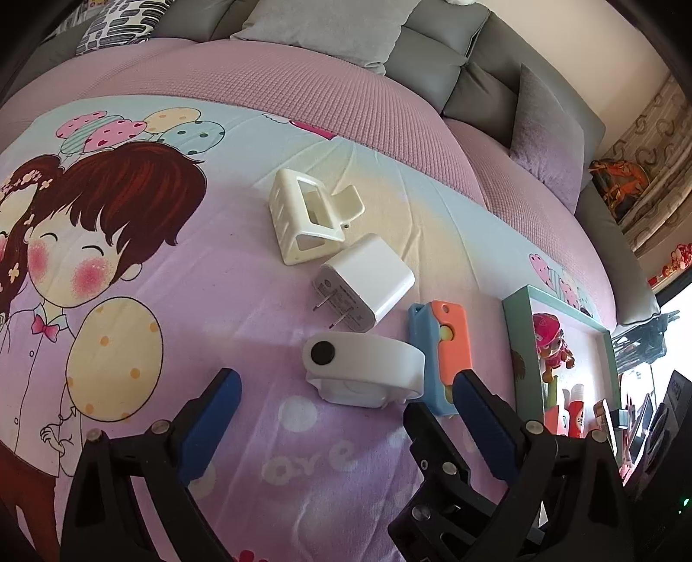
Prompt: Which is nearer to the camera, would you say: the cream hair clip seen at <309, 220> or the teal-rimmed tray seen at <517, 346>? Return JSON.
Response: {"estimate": "cream hair clip"}

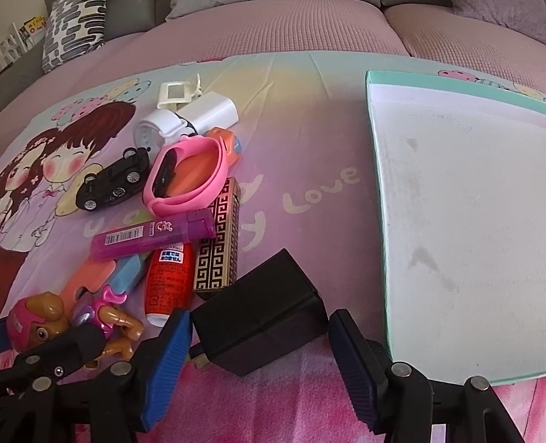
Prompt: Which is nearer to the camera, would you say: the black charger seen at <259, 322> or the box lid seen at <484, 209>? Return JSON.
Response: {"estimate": "black charger"}

